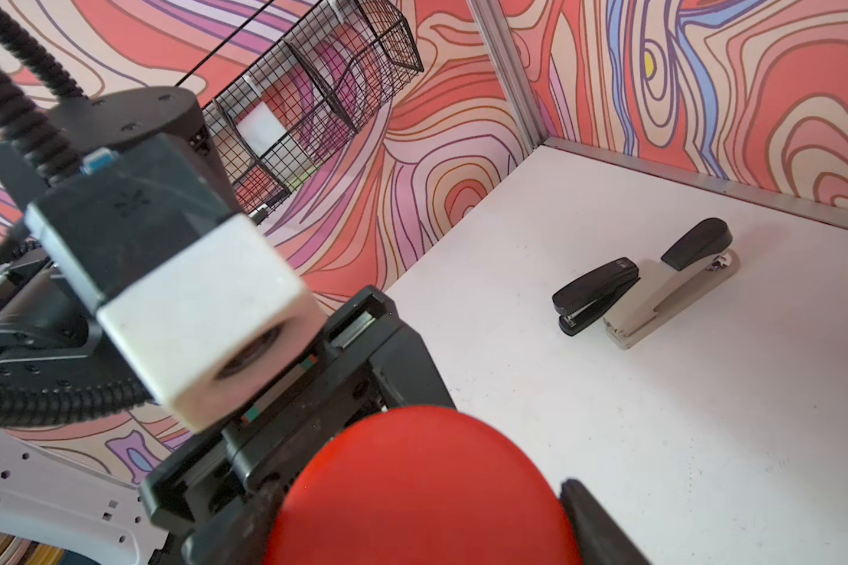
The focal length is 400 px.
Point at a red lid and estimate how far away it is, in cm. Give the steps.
Location: (424, 532)
Endpoints: (277, 519), (566, 519)
Size in the image = 566 - 277 = 289 px
Physical size ≈ 5.7 cm
Distance = focal length · physical size / size in the image = 400 · 5.7 / 289 = 7.9 cm
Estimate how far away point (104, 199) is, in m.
0.08
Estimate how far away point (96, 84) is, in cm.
51.3
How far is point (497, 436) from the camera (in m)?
0.09
